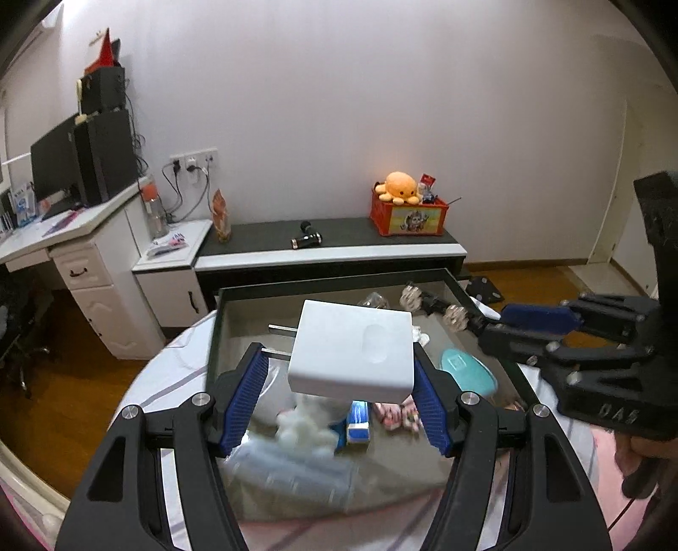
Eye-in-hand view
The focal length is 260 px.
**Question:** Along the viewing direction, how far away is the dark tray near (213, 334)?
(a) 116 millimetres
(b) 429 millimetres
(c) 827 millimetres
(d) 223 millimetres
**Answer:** (d) 223 millimetres

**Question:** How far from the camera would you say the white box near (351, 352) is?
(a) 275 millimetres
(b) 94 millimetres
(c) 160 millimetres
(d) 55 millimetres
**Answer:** (b) 94 millimetres

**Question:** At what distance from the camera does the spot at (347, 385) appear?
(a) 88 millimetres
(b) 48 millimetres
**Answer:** (a) 88 millimetres

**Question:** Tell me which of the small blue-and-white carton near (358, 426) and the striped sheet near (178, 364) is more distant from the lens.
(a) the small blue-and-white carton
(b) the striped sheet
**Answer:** (b) the striped sheet

